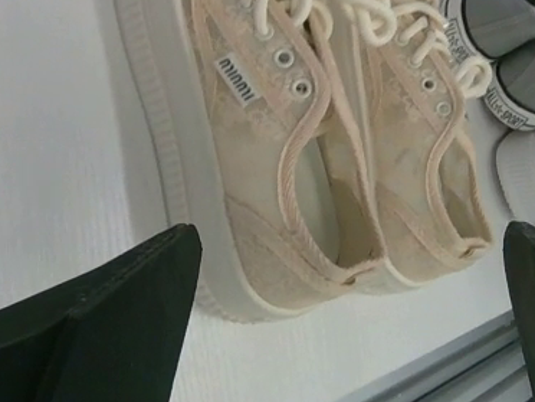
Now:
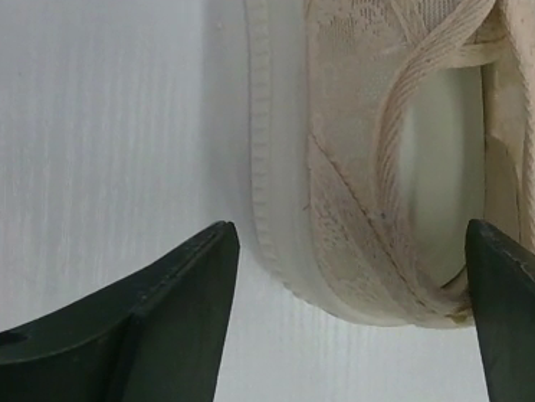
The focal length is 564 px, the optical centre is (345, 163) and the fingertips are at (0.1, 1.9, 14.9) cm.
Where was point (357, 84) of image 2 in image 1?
[259, 159]
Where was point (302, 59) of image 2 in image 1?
[213, 151]
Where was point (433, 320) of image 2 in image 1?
[334, 290]
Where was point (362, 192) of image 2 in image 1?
[277, 222]
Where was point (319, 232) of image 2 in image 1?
[250, 258]
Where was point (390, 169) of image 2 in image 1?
[293, 203]
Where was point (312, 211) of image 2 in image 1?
[241, 246]
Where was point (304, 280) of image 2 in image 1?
[237, 300]
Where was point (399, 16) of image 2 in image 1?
[278, 115]
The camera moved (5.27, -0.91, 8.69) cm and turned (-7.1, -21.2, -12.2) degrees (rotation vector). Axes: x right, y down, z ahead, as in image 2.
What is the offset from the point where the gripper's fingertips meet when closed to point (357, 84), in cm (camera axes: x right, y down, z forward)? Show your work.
Same point in image 1: (259, 159)
Lens distortion: small
With the camera's turn undone = (259, 159) rotated by (7.1, 21.2, 12.2) degrees = (480, 92)
Disparity in x = 480 − 357 = 123 px
Pixels from centre = 480 − 345 = 135 px
Depth = (focal length × move right − pixels from centre × move ahead) ÷ disparity = (564 × 5.27 − 135 × 8.69) ÷ 123 = (2972.28 − 1173.15) ÷ 123 = 1799.13 ÷ 123 = 14.6 cm
Right of the camera = (x − centre x) × depth ÷ focal length = (357 − 345) × 14.6 ÷ 564 = 0.3 cm
Down from the camera = (y − centre y) × depth ÷ focal length = (84 − 163) × 14.6 ÷ 564 = -2.0 cm
From the fingertips = (right, down, depth) − fingertips = (0.3, -2.0, 14.6) − (0.1, 1.9, 14.9) = (0.2, -3.9, -0.3) cm
Is that point where the fingertips would close? no
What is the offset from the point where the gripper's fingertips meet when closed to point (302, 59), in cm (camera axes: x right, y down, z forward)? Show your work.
Same point in image 1: (213, 151)
Lens distortion: small
With the camera's turn undone = (213, 151) rotated by (7.1, 21.2, 12.2) degrees = (436, 76)
Disparity in x = 436 − 302 = 134 px
Pixels from centre = 436 − 345 = 91 px
Depth = (focal length × move right − pixels from centre × move ahead) ÷ disparity = (564 × 5.27 − 91 × 8.69) ÷ 134 = (2972.28 − 790.79) ÷ 134 = 2181.49 ÷ 134 = 16.3 cm
Right of the camera = (x − centre x) × depth ÷ focal length = (302 − 345) × 16.3 ÷ 564 = -1.2 cm
Down from the camera = (y − centre y) × depth ÷ focal length = (59 − 163) × 16.3 ÷ 564 = -3.0 cm
From the fingertips = (right, down, depth) − fingertips = (-1.2, -3.0, 16.3) − (0.1, 1.9, 14.9) = (-1.3, -4.9, 1.4) cm
Is that point where the fingertips would close? no
